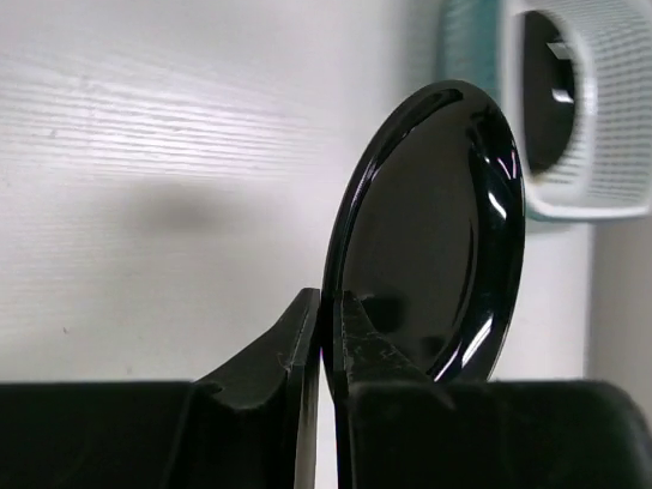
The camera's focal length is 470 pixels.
Guess how far point 233,391 is from the lens. I need it in cm. Reply in plain English.

Maybe 7.2 cm.

Please tell me the depth of point 517,213 as seen from the camera. I need it in cm. Reply in plain English.

Approximately 19.6 cm.

Need depth of point 131,258 from the camera. I need it in cm. Reply in plain English.

It's roughly 27.3 cm from the lens.

Let me know how far beyond point 24,243 point 198,120 sits along the viewing direction. I need it in cm. Reply in plain English.

It's 5.3 cm farther away.

Which of point 385,333 and point 368,40 is the camera farther from? Reply in plain English.

It's point 368,40.

How distant is point 368,40 from point 233,391 in cm? Reply in plain English.

That's roughly 36.1 cm.

How long would a straight line from point 131,258 to point 24,243 be in cm? Reply in plain English.

It's about 5.2 cm.

